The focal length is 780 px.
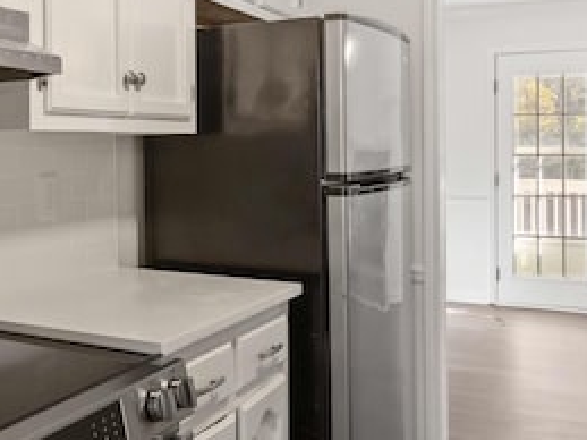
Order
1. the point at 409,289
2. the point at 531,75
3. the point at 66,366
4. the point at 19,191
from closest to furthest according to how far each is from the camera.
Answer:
the point at 66,366, the point at 19,191, the point at 409,289, the point at 531,75

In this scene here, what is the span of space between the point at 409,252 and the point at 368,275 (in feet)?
1.97

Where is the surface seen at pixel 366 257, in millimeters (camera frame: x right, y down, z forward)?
(223, 114, 2543)

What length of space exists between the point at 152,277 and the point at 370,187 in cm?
76

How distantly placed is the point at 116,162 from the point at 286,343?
32.7 inches

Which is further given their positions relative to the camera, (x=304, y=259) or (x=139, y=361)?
(x=304, y=259)

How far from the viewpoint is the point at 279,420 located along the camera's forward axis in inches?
91.3

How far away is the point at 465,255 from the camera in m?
6.83

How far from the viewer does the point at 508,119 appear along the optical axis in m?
6.59

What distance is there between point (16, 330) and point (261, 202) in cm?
90

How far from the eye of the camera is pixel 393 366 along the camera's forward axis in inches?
112

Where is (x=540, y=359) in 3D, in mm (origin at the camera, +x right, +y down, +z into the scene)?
(1521, 856, 5157)

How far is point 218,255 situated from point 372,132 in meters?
0.64

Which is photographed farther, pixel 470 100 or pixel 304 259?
pixel 470 100

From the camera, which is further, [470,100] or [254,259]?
[470,100]

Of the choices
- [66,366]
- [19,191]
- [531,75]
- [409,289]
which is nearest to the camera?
[66,366]

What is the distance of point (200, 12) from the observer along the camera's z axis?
276 centimetres

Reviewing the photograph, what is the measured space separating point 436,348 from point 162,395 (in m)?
1.89

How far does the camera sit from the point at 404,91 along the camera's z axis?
2941mm

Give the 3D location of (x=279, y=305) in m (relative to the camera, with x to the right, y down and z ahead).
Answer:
(-0.05, 0.24, 2.29)

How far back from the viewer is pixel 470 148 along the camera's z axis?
673cm

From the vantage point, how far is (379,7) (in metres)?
3.22

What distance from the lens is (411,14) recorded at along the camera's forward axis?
3.18 metres
